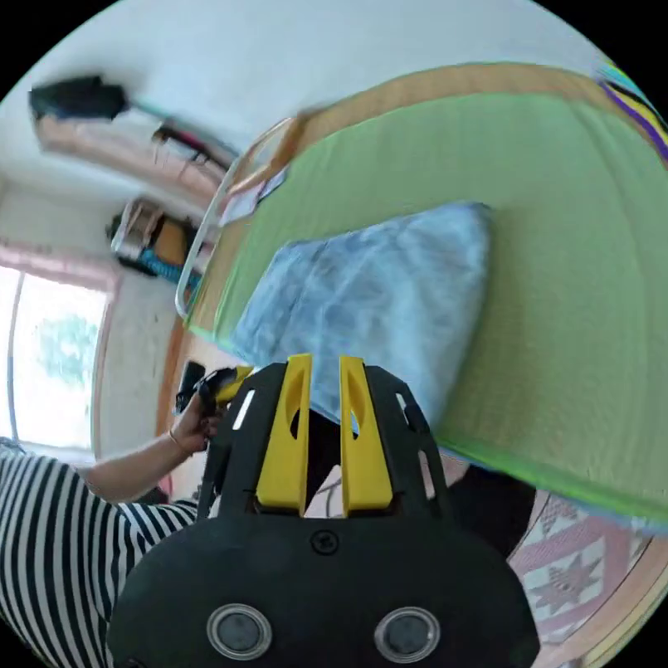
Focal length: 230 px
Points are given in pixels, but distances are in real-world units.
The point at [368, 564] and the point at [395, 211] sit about 32 cm from each other.
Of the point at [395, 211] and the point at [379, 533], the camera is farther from the point at [395, 211].
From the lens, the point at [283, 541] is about 4 cm away.
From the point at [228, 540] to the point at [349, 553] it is 3 cm.
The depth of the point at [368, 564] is 3 cm.
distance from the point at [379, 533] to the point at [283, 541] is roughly 2 cm
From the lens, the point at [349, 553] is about 4 cm away.
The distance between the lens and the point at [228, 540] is 4 cm.
